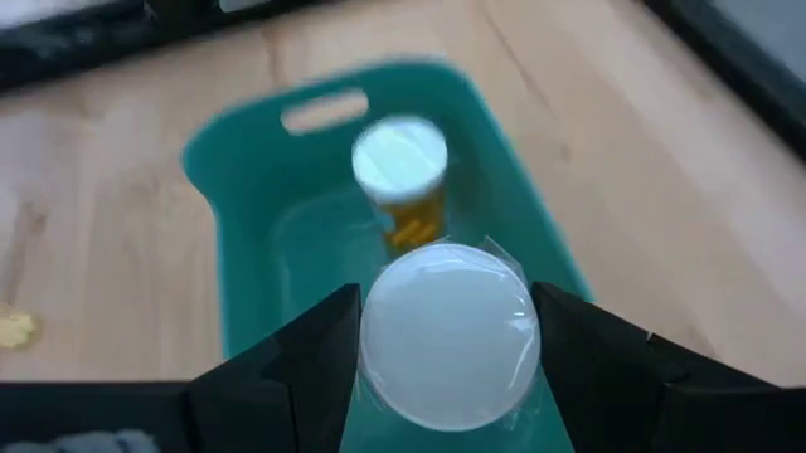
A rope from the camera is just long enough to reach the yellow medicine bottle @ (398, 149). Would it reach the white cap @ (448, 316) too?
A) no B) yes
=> B)
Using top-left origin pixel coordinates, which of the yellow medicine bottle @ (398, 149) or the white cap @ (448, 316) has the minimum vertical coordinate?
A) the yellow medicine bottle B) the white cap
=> A)
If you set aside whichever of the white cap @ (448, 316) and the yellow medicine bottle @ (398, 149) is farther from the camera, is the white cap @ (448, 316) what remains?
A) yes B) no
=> A)
